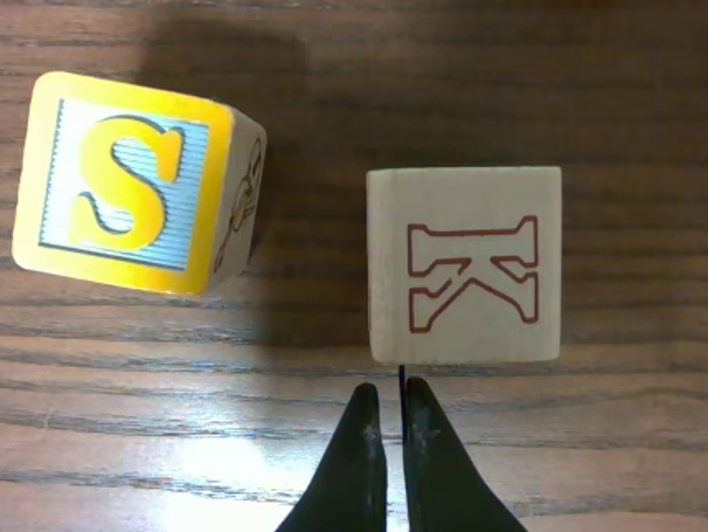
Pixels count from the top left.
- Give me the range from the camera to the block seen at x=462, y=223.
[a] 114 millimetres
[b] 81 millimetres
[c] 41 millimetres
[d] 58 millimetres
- [b]
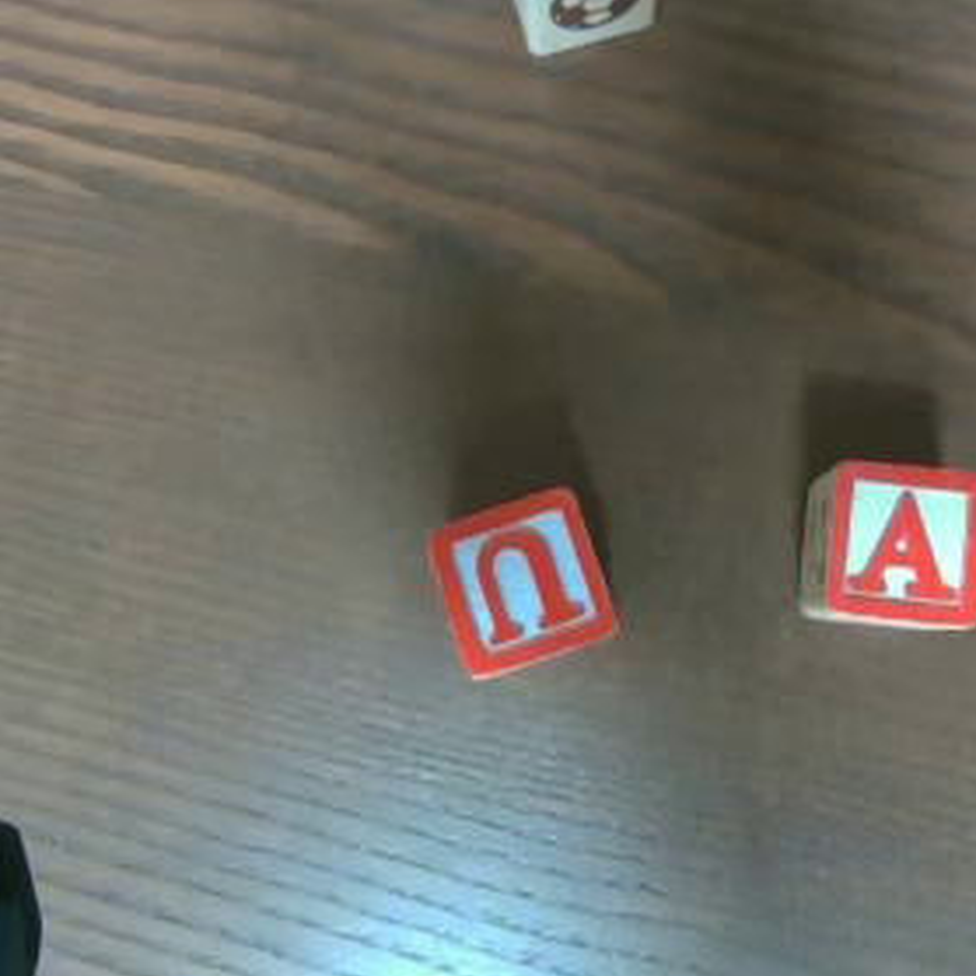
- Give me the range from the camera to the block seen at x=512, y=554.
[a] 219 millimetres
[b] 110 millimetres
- [a]
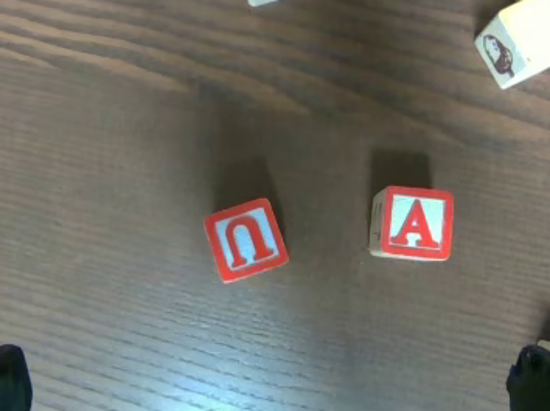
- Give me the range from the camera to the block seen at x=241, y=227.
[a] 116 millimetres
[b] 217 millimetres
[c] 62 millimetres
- [b]
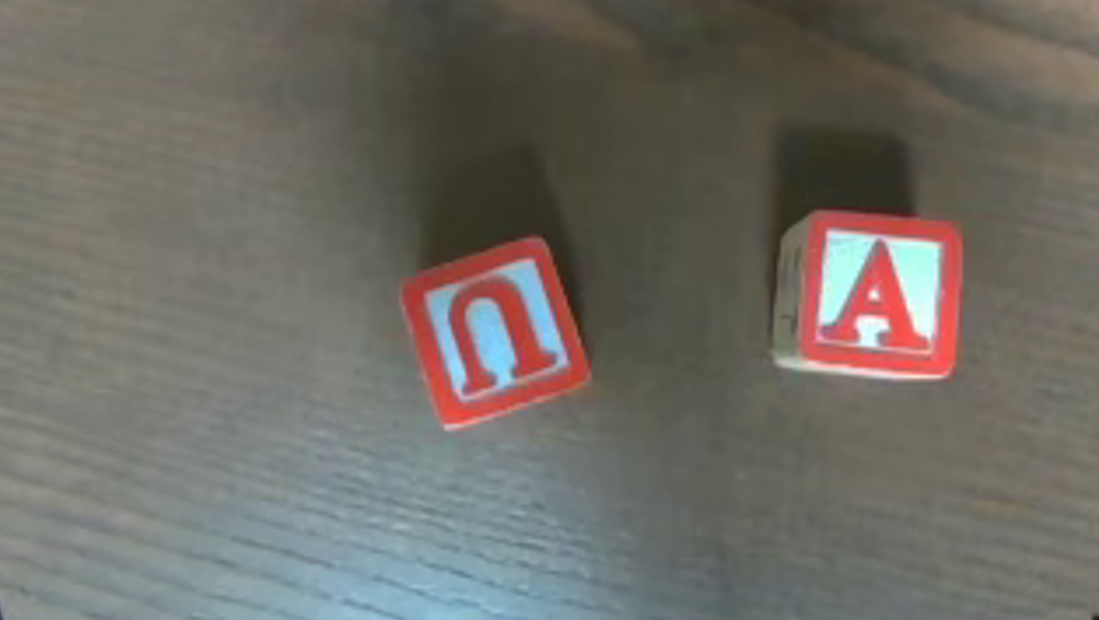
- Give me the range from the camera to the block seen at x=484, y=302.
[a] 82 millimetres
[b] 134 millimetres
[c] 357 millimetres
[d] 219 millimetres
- [d]
